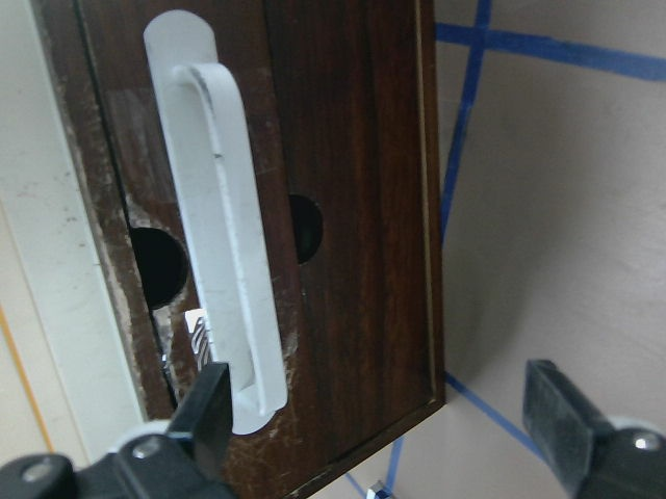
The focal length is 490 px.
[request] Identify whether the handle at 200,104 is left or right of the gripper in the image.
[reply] Left.
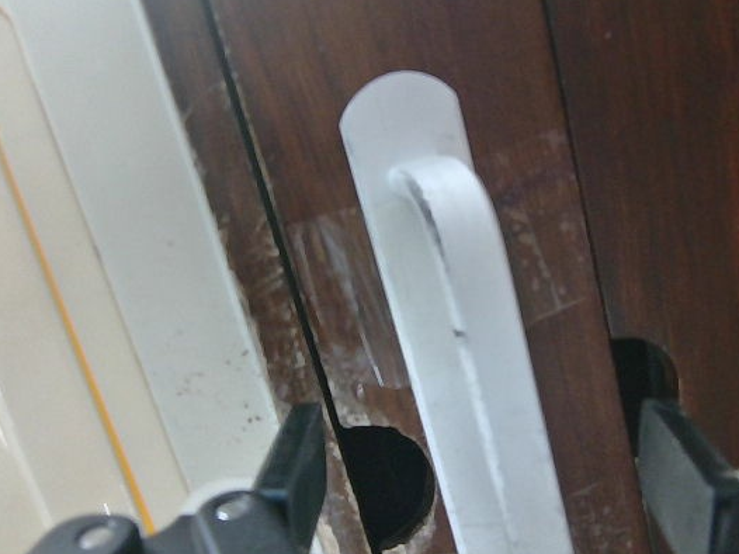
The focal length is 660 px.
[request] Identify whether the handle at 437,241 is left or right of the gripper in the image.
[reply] Left.
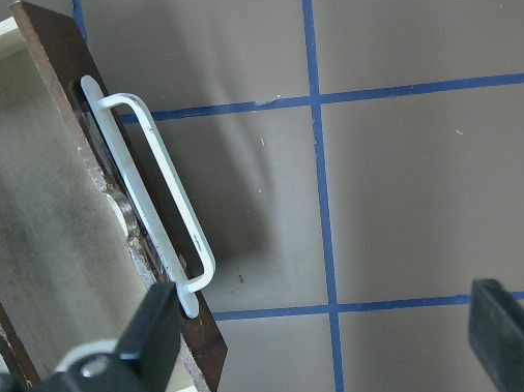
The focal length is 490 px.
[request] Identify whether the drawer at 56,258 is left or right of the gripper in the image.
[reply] Left.
